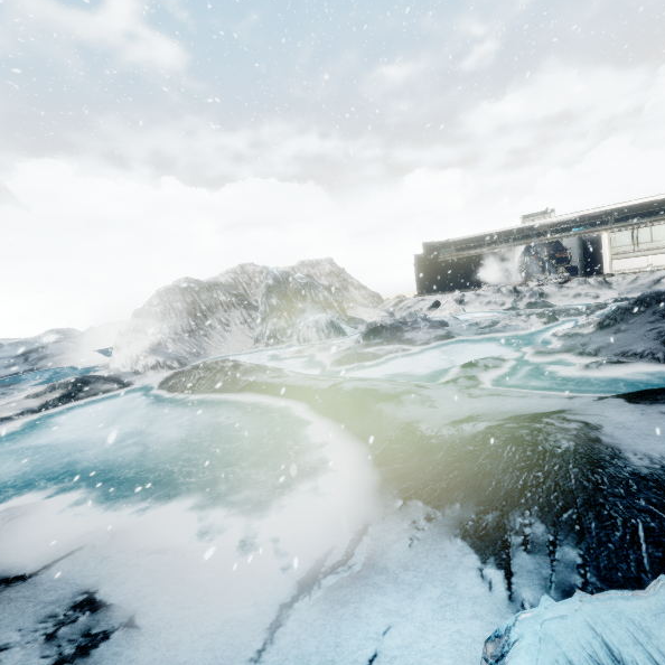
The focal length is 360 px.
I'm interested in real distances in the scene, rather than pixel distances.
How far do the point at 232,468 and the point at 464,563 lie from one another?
16.5 feet

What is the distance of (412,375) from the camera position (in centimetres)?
1160

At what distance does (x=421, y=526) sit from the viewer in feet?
14.0

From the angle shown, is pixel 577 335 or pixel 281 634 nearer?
pixel 281 634

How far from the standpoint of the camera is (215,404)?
466 inches

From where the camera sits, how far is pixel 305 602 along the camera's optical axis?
3.65 meters

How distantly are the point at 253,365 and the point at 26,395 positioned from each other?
996cm

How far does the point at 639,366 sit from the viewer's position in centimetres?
872

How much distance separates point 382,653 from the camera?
2971mm

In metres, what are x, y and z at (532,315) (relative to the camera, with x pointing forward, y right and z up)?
(16.76, 9.48, 0.82)

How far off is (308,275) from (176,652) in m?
29.0

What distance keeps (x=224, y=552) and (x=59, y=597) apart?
1.79 metres

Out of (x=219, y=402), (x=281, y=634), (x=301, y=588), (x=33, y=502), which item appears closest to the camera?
(x=281, y=634)

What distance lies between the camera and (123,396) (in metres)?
15.2

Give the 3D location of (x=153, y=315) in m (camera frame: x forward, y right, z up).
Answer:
(22.29, -10.97, 1.07)

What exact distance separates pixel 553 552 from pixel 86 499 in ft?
25.0

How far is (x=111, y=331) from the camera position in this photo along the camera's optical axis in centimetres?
5544

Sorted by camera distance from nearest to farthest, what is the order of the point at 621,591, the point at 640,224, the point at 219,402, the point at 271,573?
1. the point at 621,591
2. the point at 271,573
3. the point at 219,402
4. the point at 640,224

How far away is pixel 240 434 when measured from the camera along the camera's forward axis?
29.9 feet

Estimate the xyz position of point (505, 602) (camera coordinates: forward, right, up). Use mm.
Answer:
(3141, 1517, -2367)

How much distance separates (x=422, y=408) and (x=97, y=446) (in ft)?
29.0

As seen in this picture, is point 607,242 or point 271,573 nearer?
point 271,573

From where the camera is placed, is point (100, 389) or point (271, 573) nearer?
point (271, 573)
